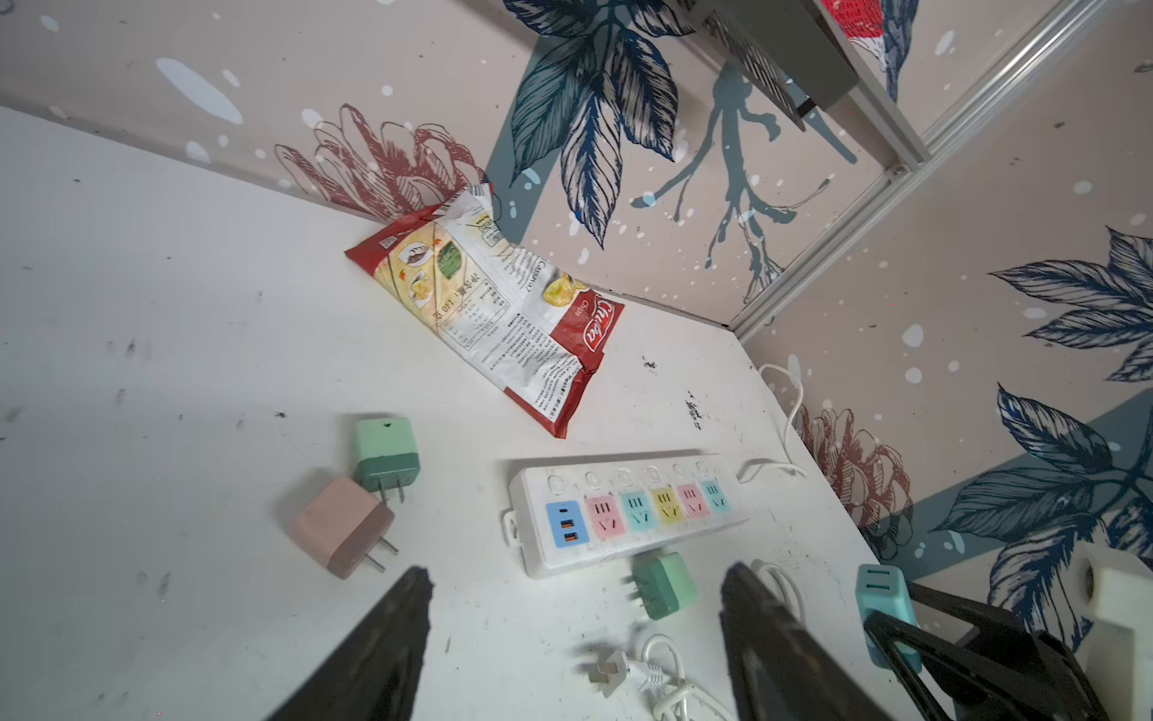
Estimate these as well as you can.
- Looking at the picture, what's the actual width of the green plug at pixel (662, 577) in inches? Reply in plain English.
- About 1.9 inches across.
